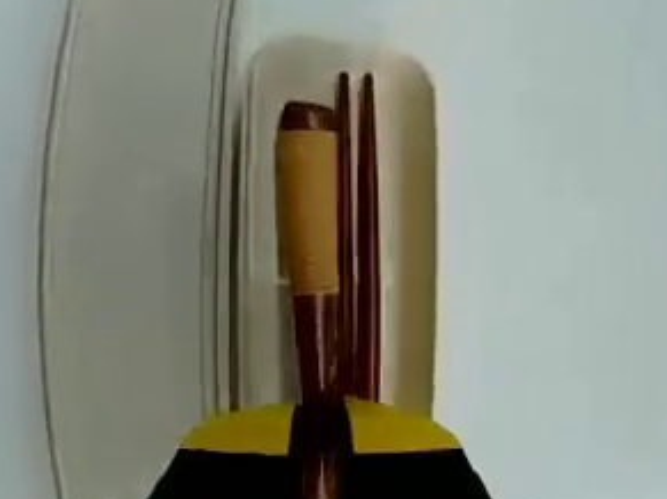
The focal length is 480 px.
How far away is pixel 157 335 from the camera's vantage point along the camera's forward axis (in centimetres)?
13.0

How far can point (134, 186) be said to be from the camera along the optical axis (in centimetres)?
12.8

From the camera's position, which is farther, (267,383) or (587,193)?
(587,193)

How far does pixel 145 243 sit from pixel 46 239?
3.0 centimetres

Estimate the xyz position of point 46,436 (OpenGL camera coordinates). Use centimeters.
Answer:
(-8.5, -6.0, -12.1)

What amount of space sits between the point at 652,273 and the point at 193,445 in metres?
0.20

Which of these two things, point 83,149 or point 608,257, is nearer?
point 83,149

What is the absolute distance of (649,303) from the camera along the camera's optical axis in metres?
0.18

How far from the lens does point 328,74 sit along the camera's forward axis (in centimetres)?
13.8

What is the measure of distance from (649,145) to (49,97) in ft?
0.79

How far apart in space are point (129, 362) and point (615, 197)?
0.622 feet

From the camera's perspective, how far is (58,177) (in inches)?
4.78

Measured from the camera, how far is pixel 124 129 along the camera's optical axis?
0.13 m

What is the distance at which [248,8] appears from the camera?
136 mm

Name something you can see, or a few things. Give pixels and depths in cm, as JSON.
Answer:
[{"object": "smooth cream plastic case", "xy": [404, 225], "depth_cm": 13.4}, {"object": "matt white table", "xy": [560, 42], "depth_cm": 17.1}, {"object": "brown utensil", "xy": [319, 339], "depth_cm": 12.5}]

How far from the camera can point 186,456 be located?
3.32 inches

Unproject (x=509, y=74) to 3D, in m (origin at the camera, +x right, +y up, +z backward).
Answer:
(0.066, 0.063, -0.163)
